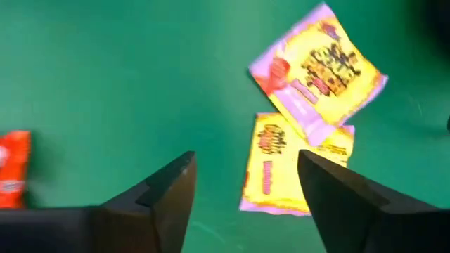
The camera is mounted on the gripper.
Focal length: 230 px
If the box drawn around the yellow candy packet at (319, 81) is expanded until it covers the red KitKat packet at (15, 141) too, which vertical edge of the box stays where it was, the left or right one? right
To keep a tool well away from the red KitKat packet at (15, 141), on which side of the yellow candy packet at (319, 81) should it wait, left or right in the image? right
